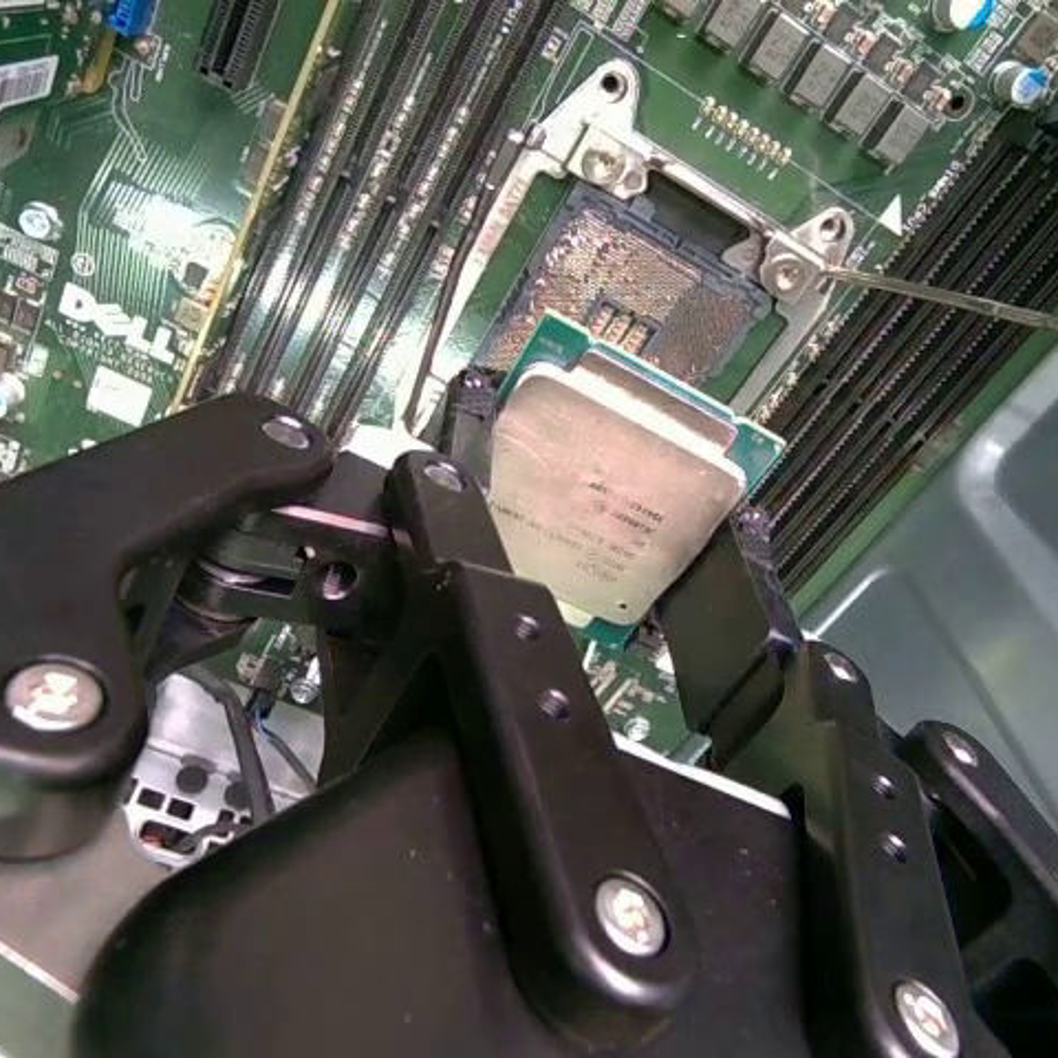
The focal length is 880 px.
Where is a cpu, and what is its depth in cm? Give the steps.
Pixel: (613, 497)
Endpoints: (495, 418), (709, 542)
Apparent size = √((709 - 495)² + (542 - 418)²) = 247 px
Physical size ≈ 4.3 cm
Distance = focal length × physical size / apparent size = 880 × 4.3 / 247 = 15.3 cm
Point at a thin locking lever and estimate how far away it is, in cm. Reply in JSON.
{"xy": [955, 298], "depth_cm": 14.9}
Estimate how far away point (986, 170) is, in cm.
17.7
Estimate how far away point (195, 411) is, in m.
0.10
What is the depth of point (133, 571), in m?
0.08
